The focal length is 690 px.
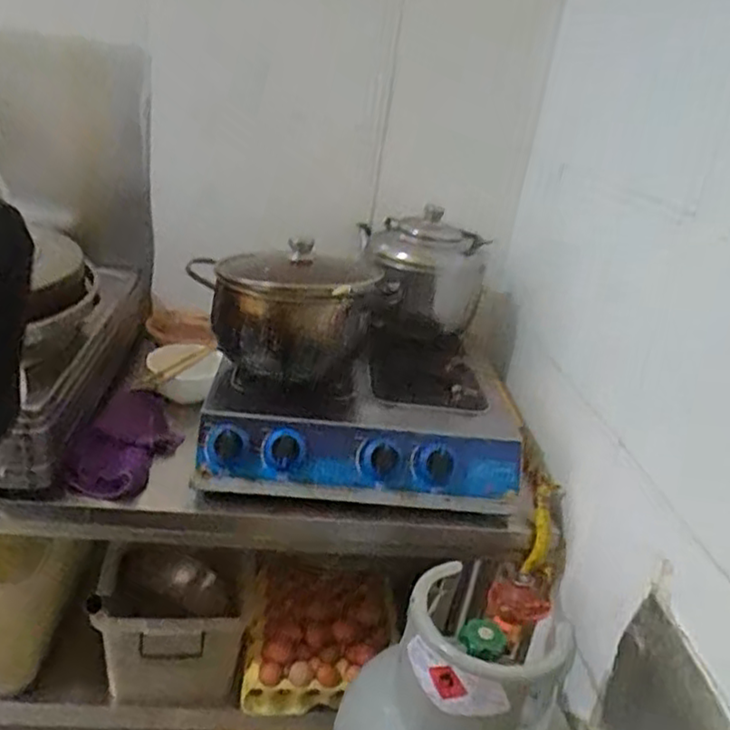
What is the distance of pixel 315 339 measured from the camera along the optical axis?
39.68 inches

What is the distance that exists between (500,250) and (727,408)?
1.670 ft

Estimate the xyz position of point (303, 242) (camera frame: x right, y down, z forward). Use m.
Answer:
(-0.090, -0.181, 1.021)

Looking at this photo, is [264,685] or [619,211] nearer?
[619,211]

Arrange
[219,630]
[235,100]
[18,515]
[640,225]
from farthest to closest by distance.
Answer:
1. [235,100]
2. [219,630]
3. [640,225]
4. [18,515]

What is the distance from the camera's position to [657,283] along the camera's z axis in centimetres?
114.2

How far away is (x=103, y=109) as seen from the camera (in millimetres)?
1269

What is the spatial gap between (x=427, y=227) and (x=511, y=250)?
21.7cm

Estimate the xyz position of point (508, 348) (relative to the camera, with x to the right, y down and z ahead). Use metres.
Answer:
(0.257, -0.030, 1.238)

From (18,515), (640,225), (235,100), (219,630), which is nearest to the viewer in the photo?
(18,515)

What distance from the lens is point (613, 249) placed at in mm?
1134

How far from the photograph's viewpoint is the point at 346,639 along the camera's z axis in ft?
4.21

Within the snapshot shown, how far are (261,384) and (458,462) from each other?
0.31m

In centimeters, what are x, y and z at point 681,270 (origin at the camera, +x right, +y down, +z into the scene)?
(49.6, -14.8, 108.6)

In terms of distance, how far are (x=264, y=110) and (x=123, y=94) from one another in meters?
0.30

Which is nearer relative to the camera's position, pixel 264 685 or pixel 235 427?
pixel 235 427

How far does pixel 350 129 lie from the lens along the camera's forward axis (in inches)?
51.06

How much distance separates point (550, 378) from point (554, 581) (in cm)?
33.7

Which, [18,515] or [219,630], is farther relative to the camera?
[219,630]

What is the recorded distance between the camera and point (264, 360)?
39.88 inches

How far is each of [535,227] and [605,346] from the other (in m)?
0.29

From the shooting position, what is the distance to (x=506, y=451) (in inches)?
39.20

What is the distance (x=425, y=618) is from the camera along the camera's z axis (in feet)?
2.60
